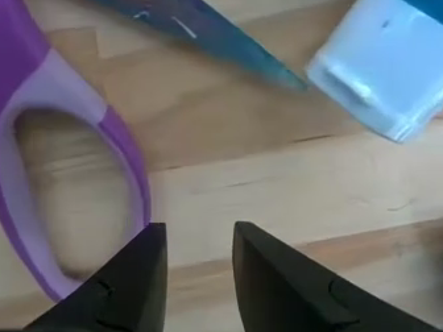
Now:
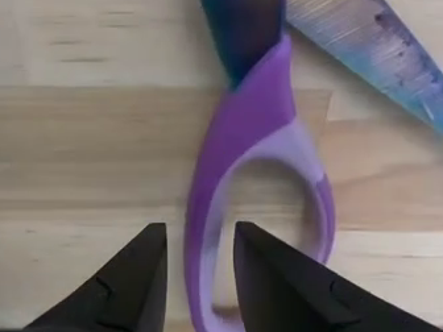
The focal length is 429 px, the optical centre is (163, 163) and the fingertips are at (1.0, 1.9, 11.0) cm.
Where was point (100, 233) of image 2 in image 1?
out of view
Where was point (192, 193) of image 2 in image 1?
out of view
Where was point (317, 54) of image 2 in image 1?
out of view
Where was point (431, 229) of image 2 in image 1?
[251, 153]
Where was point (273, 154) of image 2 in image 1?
[41, 102]
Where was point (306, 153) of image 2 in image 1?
[76, 95]
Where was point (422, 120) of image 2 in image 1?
[188, 41]
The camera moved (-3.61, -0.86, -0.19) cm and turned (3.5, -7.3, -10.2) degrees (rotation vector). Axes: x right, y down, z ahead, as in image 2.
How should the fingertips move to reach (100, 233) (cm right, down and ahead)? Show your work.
Match in image 1: out of view, so can't triangulate
Depth by eye ≈ 12.7 cm
Right of the camera = (x - centre x) × depth / focal length = (100 - 163) × 12.7 / 429 = -1.9 cm
Down from the camera = (y - centre y) × depth / focal length = (233 - 163) × 12.7 / 429 = 2.1 cm
From the fingertips = (right, down, depth) - fingertips = (-1.9, 2.1, 12.7) - (1.0, 1.9, 11.0) = (-2.9, 0.2, 1.7) cm
Between the fingers? no
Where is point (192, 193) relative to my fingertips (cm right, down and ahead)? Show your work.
Match in image 1: out of view, so can't triangulate
Depth by eye ≈ 10.8 cm
Right of the camera = (x - centre x) × depth / focal length = (192 - 163) × 10.8 / 429 = 0.7 cm
Down from the camera = (y - centre y) × depth / focal length = (193 - 163) × 10.8 / 429 = 0.8 cm
From the fingertips = (right, down, depth) - fingertips = (0.7, 0.8, 10.8) - (1.0, 1.9, 11.0) = (-0.3, -1.1, -0.2) cm
Between the fingers? maybe
